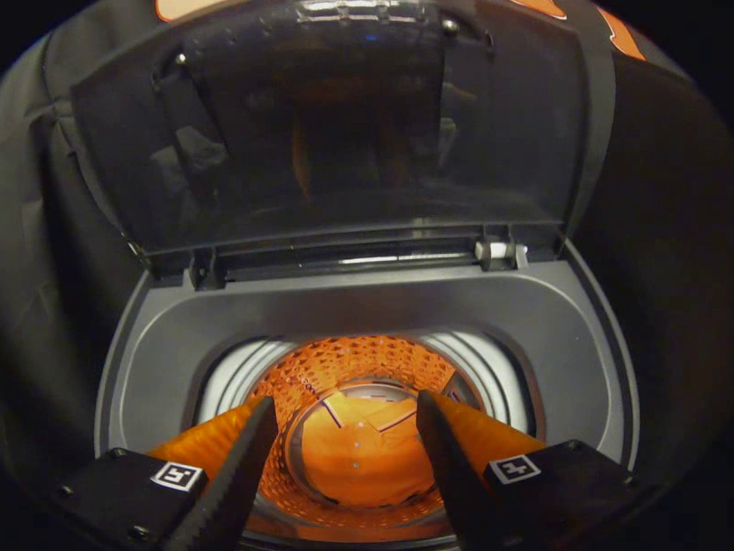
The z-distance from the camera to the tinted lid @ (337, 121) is 0.145 m.
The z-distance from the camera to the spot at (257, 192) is 0.171 m.
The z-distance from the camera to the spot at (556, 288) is 0.171 m.
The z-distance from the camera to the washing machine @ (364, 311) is 0.214 m.
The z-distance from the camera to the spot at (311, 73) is 0.121 m.
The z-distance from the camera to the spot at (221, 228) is 0.185 m.
